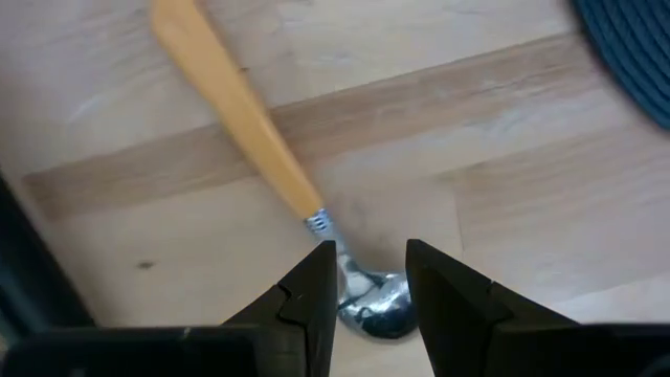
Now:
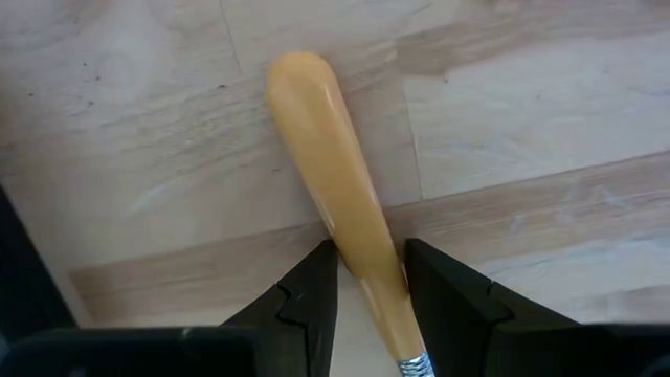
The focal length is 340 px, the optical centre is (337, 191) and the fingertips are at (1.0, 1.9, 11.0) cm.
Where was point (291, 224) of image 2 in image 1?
[209, 123]
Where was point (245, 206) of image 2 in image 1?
[171, 110]
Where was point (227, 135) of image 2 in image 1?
[150, 52]
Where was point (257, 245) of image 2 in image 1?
[184, 141]
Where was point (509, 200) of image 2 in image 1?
[370, 97]
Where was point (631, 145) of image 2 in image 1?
[449, 54]
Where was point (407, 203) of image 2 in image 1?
[296, 102]
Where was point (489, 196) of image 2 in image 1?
[355, 94]
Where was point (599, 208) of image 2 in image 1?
[436, 102]
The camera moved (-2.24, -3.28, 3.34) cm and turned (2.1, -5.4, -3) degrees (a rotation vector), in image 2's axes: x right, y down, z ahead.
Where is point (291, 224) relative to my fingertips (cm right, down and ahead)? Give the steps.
In image 1: (209, 123)
Lens distortion: small
With the camera's turn undone = (209, 123) rotated by (-2.1, 5.4, 3) degrees = (248, 132)
Disparity in y = 132 - 224 = -92 px
Pixels from centre = 132 - 191 = -59 px
Depth = (focal length * move down - pixels from centre * move ahead) / disparity = (340 * (-3.28) - (-59) * 3.34) / (-92) = (-1115.2 - (-197.06)) / (-92) = -918.14 / (-92) = 10.0 cm
Right of the camera = (x - centre x) * depth / focal length = (291 - 337) * 10.0 / 340 = -1.4 cm
Down from the camera = (y - centre y) * depth / focal length = (224 - 191) * 10.0 / 340 = 1.0 cm
From the fingertips = (right, down, depth) - fingertips = (-1.4, 1.0, 10.0) - (1.0, 1.9, 11.0) = (-2.4, -0.9, -1.0) cm
If I closed now, would that point be between the fingertips? maybe
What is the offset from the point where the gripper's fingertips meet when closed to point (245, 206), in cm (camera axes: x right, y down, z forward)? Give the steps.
In image 1: (171, 110)
Lens distortion: small
With the camera's turn undone = (171, 110) rotated by (-2.1, 5.4, 3) degrees = (214, 119)
Disparity in y = 119 - 206 = -87 px
Pixels from centre = 119 - 191 = -72 px
Depth = (focal length * move down - pixels from centre * move ahead) / disparity = (340 * (-3.28) - (-72) * 3.34) / (-87) = (-1115.2 - (-240.48)) / (-87) = -874.72 / (-87) = 10.1 cm
Right of the camera = (x - centre x) * depth / focal length = (245 - 337) * 10.1 / 340 = -2.7 cm
Down from the camera = (y - centre y) * depth / focal length = (206 - 191) * 10.1 / 340 = 0.4 cm
From the fingertips = (right, down, depth) - fingertips = (-2.7, 0.4, 10.1) - (1.0, 1.9, 11.0) = (-3.7, -1.5, -0.9) cm
If I closed now, would that point be between the fingertips? maybe
